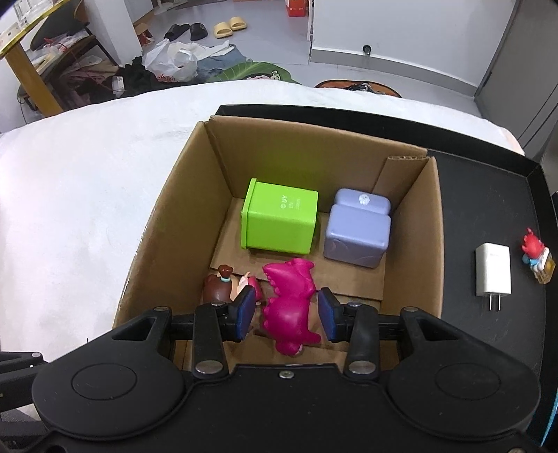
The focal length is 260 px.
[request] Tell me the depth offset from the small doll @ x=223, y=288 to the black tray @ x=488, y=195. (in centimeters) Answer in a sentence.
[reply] I'd say 5.7 centimetres.
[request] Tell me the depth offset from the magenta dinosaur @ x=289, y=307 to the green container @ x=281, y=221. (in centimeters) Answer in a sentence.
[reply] I'd say 3.5 centimetres.
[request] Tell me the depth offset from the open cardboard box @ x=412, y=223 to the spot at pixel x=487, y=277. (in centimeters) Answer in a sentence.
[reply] I'd say 2.8 centimetres.
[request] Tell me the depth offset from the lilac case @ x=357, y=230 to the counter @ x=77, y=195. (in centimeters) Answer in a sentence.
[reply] I'd say 9.1 centimetres.
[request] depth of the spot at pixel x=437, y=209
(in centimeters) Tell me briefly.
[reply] Approximately 12.9 centimetres.
